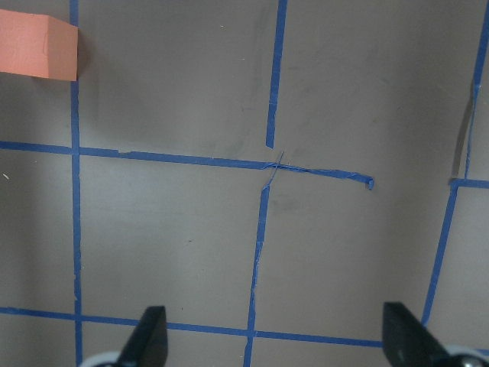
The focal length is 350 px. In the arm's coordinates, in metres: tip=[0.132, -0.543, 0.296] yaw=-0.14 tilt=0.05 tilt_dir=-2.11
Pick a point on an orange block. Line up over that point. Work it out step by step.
Orange block: pixel (38, 43)
Going straight down, the gripper lands at: (261, 194)
Gap right in the picture ≈ -0.231 m
Gap up in the picture ≈ 0.177 m
Picture right, in the arm's axes = (cos(yaw), sin(yaw)) = (cos(-0.14), sin(-0.14)) = (0.990, -0.140)
Picture up, in the arm's axes = (-sin(yaw), cos(yaw)) = (0.140, 0.990)
Move = gap right × picture right + gap up × picture up = -0.231 × (0.990, -0.140) + 0.177 × (0.140, 0.990) = (-0.204, 0.208) m
Goal = tip + move = (0.132, -0.543) + (-0.204, 0.208) = (-0.072, -0.335) m
Length of the move = √((-0.204)² + 0.208²) = 0.291 m
Already lined up (within 0.02 m)? 0.291 ≥ 0.02, so no
